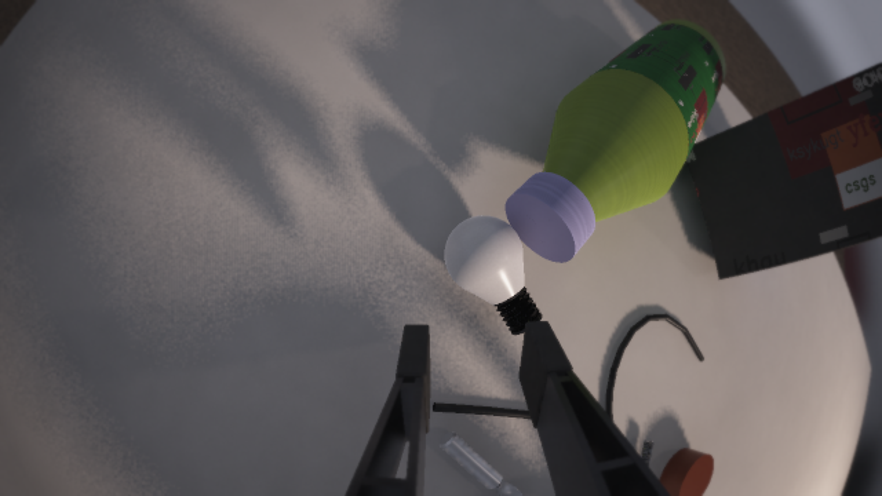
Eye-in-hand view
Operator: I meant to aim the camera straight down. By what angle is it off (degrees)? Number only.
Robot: 17
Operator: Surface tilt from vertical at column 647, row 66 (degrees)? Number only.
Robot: 56
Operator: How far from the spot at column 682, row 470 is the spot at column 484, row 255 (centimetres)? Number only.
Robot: 17.4
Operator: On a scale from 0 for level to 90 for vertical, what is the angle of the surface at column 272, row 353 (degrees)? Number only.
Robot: 0
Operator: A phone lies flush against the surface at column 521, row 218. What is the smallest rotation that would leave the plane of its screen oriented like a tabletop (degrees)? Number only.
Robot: 90
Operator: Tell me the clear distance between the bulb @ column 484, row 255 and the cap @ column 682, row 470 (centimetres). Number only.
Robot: 14.0
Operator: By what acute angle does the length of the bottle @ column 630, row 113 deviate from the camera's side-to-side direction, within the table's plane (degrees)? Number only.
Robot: 43
